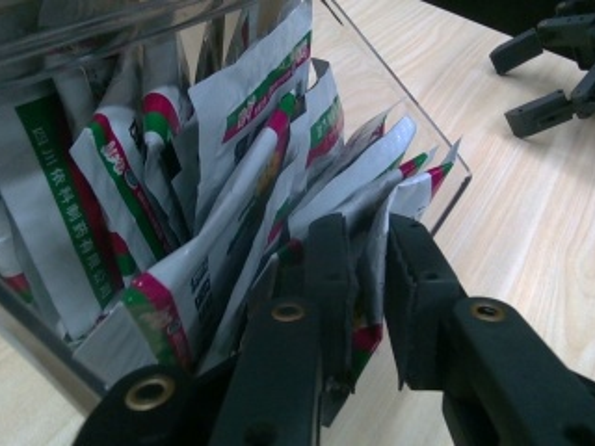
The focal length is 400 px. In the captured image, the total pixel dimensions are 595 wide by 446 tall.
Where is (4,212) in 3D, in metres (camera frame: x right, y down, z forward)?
(-0.069, -0.002, 0.098)

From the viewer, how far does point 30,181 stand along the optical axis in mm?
95

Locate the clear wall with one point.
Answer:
[413,103]

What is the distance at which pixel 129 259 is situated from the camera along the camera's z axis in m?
0.114

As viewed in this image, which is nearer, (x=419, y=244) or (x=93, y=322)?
(x=419, y=244)

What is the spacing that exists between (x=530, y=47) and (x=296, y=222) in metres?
0.342

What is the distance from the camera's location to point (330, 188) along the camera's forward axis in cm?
9.8

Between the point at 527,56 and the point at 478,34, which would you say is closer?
the point at 527,56

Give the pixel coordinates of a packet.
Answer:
[374,242]

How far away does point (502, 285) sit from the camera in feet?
0.676

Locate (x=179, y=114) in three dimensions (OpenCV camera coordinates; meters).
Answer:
(-0.028, -0.026, 0.096)

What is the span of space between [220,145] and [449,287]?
0.185ft

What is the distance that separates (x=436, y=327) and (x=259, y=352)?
35 millimetres

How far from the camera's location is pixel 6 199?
91 mm

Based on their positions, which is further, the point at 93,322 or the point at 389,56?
the point at 389,56

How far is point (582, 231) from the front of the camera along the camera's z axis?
236 mm

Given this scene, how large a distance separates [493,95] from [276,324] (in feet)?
1.099

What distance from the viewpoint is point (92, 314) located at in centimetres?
11.6

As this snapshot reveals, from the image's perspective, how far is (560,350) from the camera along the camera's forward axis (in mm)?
185
